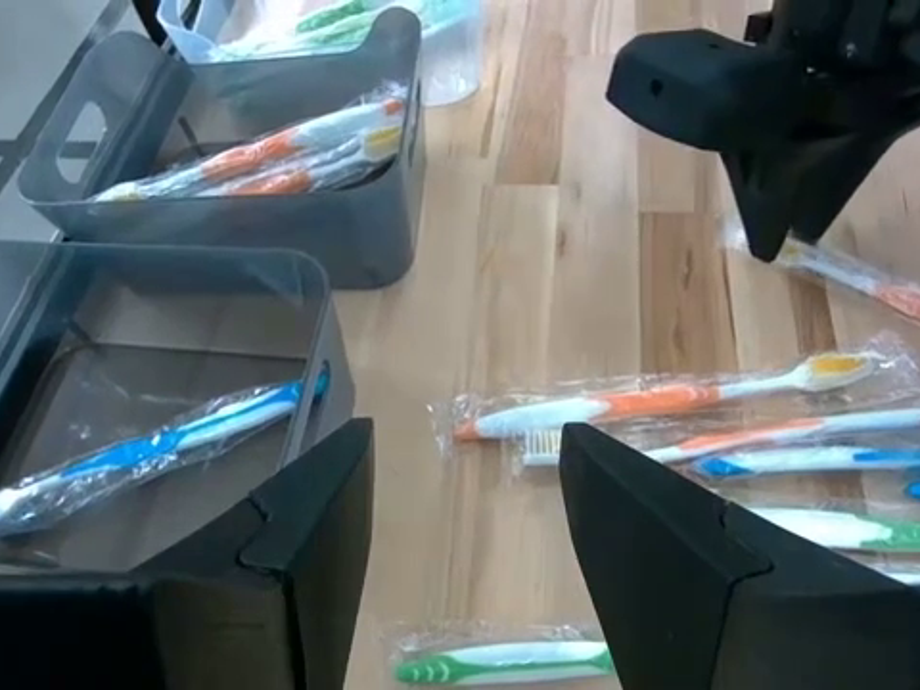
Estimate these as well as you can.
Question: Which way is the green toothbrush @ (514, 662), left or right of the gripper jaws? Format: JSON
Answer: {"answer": "right"}

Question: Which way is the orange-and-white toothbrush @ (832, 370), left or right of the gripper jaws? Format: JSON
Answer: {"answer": "right"}

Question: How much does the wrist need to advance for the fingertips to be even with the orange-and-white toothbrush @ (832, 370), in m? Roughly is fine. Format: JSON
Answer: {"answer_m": 0.16}

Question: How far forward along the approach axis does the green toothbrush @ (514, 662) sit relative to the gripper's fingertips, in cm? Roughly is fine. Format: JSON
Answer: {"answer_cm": 9}

